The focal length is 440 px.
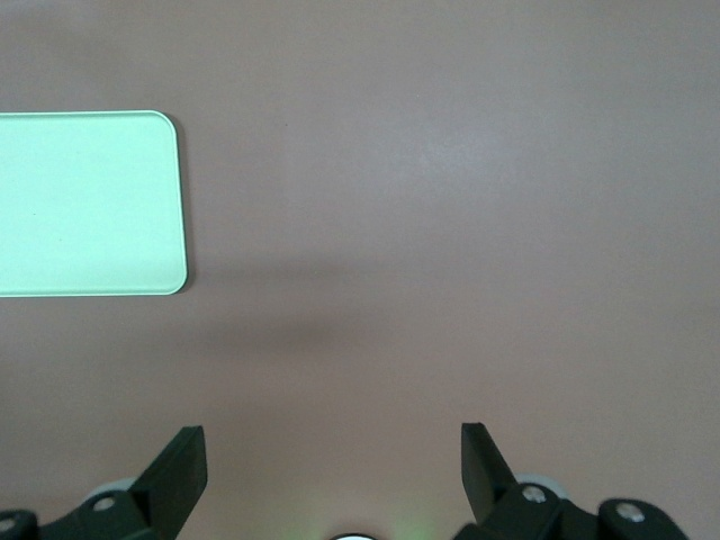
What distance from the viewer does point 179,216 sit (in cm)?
63.9

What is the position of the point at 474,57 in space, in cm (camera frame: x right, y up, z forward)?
(15.5, 29.8, 60.2)

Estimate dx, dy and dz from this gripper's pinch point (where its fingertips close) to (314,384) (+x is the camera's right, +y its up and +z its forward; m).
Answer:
(-0.065, -0.116, 0.519)

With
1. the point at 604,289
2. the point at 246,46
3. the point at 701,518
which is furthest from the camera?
the point at 701,518

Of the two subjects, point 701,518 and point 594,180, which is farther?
point 701,518

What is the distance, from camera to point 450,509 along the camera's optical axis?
0.71 meters

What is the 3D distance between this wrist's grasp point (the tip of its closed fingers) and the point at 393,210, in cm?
50.0

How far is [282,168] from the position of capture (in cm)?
62.9

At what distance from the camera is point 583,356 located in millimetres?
669

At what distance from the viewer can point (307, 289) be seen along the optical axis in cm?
65.8

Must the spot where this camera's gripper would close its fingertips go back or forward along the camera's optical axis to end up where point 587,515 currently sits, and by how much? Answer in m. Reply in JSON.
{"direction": "back", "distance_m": 0.061}

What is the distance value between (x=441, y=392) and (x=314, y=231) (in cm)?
31.8

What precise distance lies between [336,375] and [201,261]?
269mm

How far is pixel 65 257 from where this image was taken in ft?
2.13

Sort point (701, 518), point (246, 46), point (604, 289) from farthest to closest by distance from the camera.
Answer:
point (701, 518)
point (604, 289)
point (246, 46)

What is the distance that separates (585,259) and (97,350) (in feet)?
2.50

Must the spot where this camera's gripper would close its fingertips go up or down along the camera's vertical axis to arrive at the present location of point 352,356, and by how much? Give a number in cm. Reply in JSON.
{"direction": "down", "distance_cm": 7.0}

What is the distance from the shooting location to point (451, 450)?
69.7 centimetres

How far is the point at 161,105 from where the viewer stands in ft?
2.02

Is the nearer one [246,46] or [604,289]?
[246,46]

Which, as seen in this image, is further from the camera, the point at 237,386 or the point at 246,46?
the point at 237,386

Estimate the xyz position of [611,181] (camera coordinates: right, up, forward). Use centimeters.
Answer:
(36.0, 13.1, 62.6)

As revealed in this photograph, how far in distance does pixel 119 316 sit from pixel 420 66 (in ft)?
1.91

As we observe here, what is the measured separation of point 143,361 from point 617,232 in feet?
2.46

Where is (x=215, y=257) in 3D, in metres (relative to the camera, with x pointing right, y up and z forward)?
(-0.221, 0.022, 0.652)

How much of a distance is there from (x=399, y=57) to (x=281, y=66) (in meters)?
0.17

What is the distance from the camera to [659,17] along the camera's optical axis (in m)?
0.59
